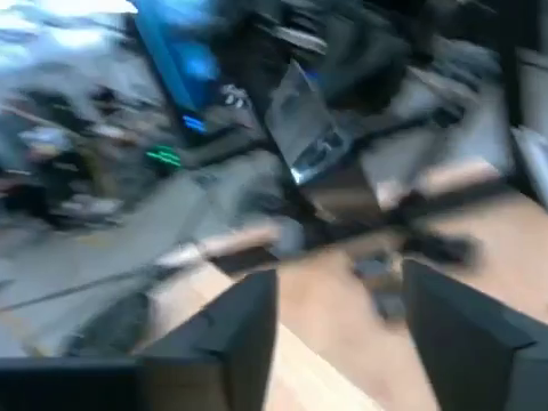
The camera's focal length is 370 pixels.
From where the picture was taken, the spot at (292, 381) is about 0.8 feet away.
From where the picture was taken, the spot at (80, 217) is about 13.4 feet away.
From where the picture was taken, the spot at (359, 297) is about 1.7 feet away.
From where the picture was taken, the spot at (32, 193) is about 13.3 feet away.
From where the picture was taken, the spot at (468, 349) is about 0.2 feet away.
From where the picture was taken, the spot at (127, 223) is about 13.0 feet away.
